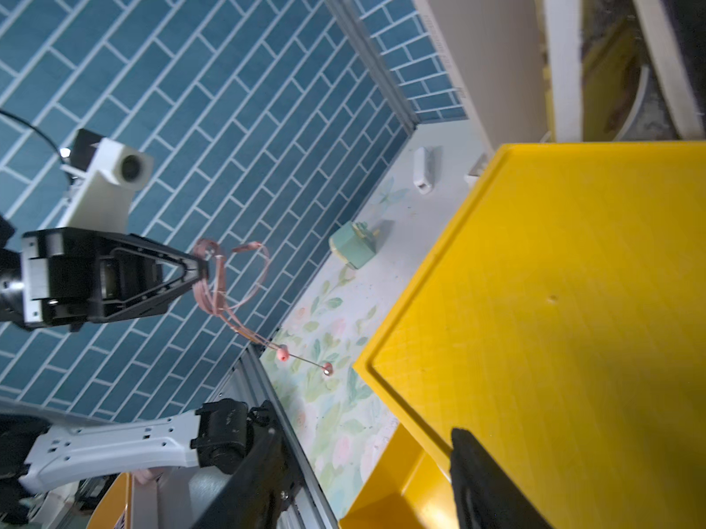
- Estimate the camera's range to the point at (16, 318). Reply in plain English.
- The point at (16, 318) sits 232 mm from the camera.
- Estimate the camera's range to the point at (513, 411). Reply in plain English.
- The point at (513, 411) sits 144 mm from the camera.
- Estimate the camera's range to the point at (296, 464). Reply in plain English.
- The point at (296, 464) sits 483 mm from the camera.
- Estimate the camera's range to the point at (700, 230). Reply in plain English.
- The point at (700, 230) sits 133 mm from the camera.
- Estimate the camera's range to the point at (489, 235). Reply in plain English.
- The point at (489, 235) sits 205 mm from the camera.
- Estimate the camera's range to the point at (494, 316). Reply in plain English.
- The point at (494, 316) sits 175 mm from the camera.
